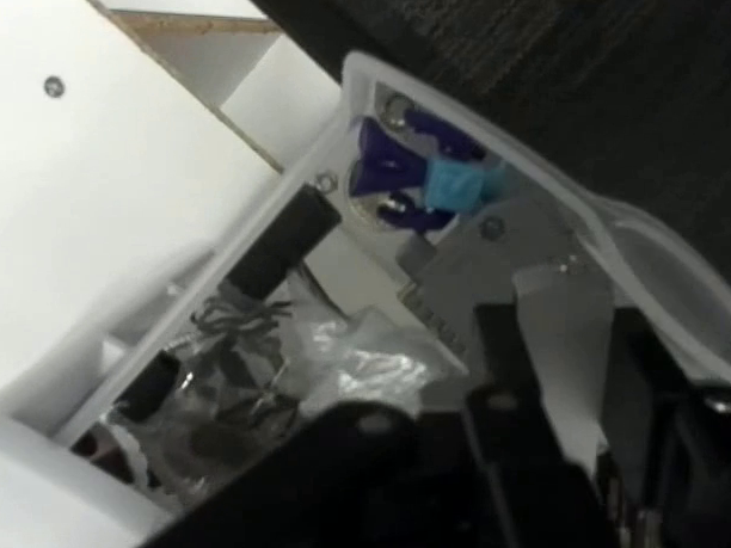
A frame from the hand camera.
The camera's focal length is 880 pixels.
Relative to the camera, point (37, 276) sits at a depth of 13.9 inches.
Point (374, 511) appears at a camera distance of 4.5 inches.
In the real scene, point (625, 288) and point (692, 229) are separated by 38.6 inches, point to point.
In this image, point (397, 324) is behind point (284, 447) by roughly 4.1 inches.
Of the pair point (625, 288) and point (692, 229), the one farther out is point (692, 229).
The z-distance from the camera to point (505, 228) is 7.9 inches.
